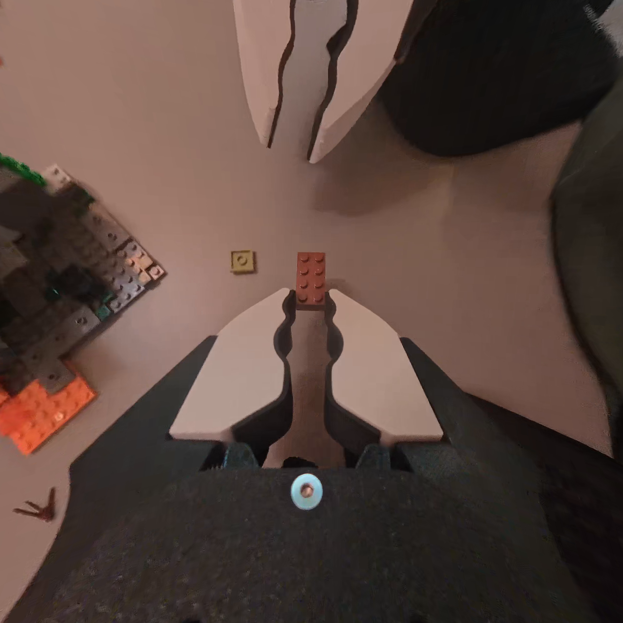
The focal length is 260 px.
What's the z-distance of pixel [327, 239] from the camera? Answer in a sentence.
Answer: The camera sees pixel [327, 239] at a depth of 18.7 cm.
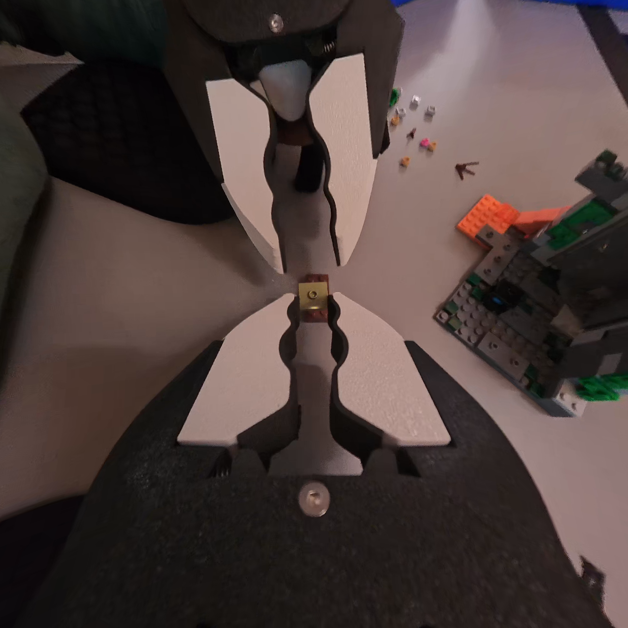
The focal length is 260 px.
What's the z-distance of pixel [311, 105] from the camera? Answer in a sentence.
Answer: The camera sees pixel [311, 105] at a depth of 11.9 cm.
